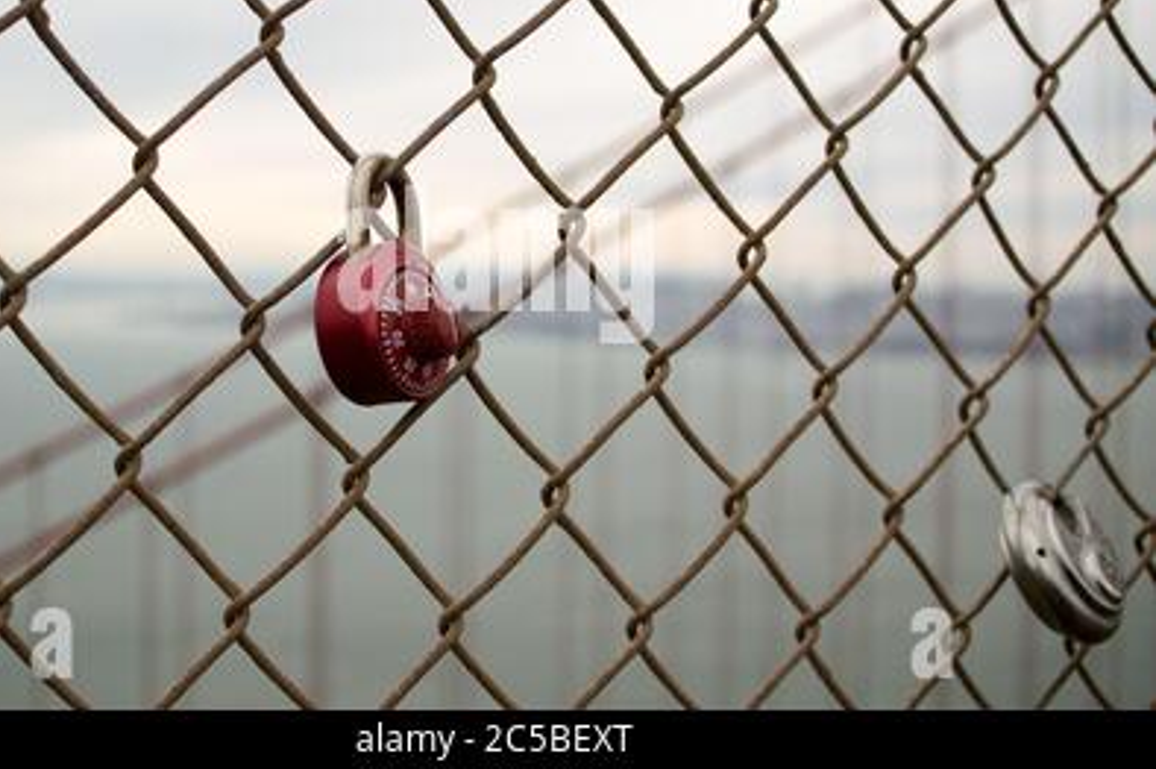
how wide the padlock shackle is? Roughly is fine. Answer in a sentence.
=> My estimate is 25 millimetres.
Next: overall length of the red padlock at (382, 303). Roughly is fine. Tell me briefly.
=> Around 66 millimetres long.
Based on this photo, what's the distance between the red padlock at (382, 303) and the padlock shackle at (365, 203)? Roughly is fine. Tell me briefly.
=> Around 28 millimetres, point to point.
